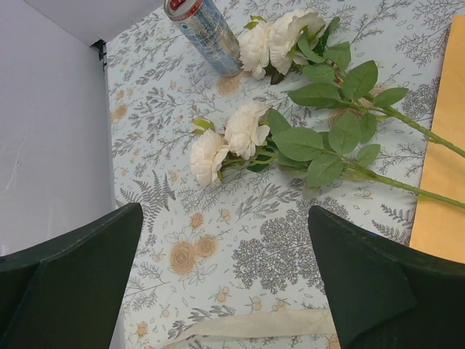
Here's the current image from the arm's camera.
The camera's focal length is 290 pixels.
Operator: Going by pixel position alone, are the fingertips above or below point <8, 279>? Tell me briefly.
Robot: The fingertips appear above point <8, 279> in the picture.
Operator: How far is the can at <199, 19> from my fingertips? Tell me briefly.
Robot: 0.270 m.
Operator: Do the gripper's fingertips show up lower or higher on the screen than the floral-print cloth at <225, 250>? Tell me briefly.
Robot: The gripper's fingertips are higher in the picture.
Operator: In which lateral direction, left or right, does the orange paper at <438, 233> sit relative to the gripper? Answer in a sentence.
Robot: Pretty sure it's right.
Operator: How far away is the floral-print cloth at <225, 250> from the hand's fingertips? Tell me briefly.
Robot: 0.235 m.
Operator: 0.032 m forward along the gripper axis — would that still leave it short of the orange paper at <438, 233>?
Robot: Yes.
